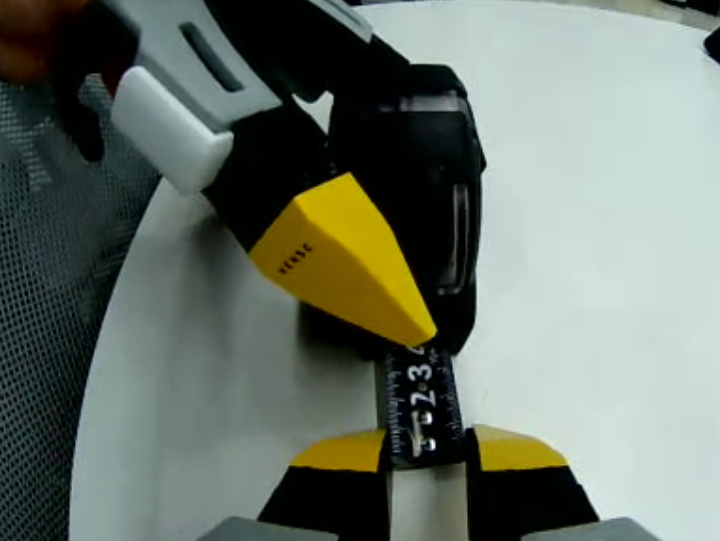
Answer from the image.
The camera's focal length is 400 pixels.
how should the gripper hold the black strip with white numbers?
Pinch it lightly by its two long edges and keep it straight so it doesn't twist or bend.
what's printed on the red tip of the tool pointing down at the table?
The tip is yellow, not red, and the small dark lettering on it is hard to read.
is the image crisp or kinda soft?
It's a bit soft and grainy, with the white tabletop looking bright and the black parts losing detail.
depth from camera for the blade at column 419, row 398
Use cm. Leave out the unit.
12.1
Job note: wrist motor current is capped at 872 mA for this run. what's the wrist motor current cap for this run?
The wrist motor current is capped at 872 mA.
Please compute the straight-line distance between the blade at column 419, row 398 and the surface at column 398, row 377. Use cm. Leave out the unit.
1.0
